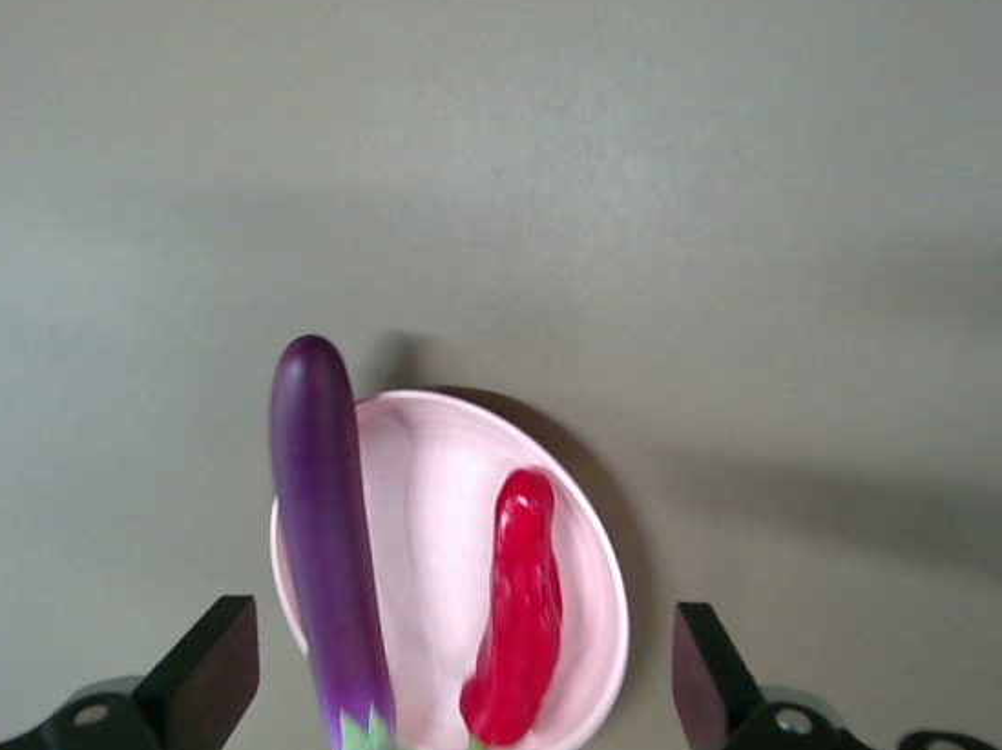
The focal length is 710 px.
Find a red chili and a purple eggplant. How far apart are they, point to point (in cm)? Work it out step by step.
Red chili: at (522, 608), depth ≈ 31.3 cm
Purple eggplant: at (327, 552), depth ≈ 31.8 cm
Offset in the image plane ≈ 9.1 cm
Depth offset = 31.8 - 31.3 = 0.5 cm
Distance = sqrt(offset in the image plane^2 + depth offset^2) = sqrt(9.1^2 + 0.5^2) = 9.1 cm
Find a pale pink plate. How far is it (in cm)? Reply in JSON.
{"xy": [424, 533], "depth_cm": 36.4}
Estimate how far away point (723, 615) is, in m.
0.314
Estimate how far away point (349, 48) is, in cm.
33.1
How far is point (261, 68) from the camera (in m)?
0.353
